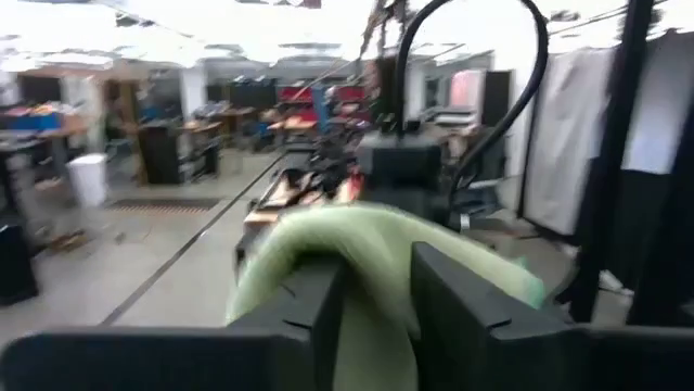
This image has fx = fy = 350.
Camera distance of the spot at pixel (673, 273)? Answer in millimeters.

1750 mm, roughly.

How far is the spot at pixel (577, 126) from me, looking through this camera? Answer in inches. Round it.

I'd estimate 125 in.

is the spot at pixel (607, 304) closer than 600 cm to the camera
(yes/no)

Yes

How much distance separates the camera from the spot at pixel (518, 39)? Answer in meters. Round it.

It's roughly 4.56 m from the lens.

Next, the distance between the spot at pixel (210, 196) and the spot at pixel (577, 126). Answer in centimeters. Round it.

455 cm or so.

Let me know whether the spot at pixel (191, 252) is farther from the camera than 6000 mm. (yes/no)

No

